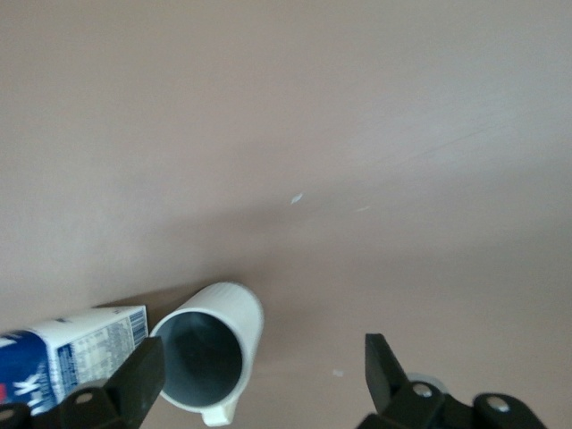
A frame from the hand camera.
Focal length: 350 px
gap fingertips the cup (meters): 0.195
